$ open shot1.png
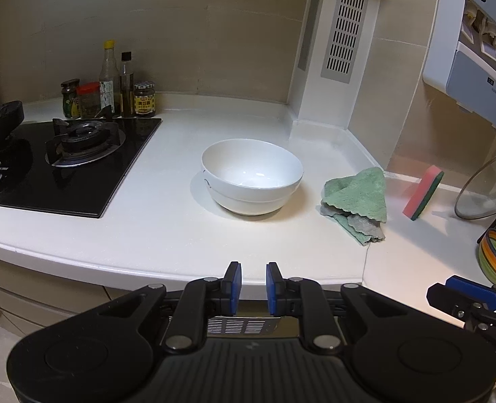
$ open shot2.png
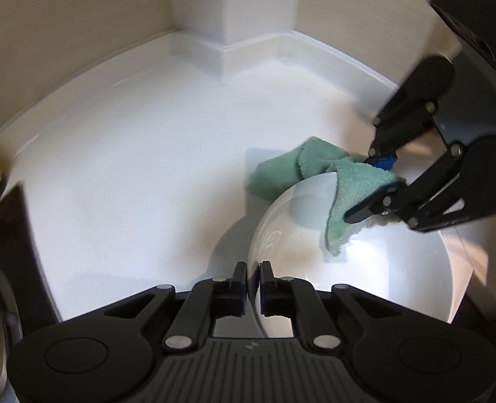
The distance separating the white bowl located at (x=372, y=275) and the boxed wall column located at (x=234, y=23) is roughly four hundred forty-four millimetres.
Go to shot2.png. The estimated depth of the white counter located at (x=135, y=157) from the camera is three hundred seventeen millimetres.
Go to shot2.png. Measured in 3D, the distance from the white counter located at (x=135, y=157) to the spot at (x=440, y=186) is three hundred forty millimetres.
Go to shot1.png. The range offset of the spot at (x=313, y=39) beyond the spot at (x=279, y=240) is one hundred fifty-eight millimetres.
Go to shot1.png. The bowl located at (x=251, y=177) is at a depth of four hundred seventy-two millimetres.
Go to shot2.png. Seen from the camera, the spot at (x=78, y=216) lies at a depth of two hundred sixty-eight millimetres.
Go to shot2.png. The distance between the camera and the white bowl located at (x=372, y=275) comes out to two hundred seven millimetres.
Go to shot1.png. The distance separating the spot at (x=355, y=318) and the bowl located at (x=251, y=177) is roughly four hundred seven millimetres.
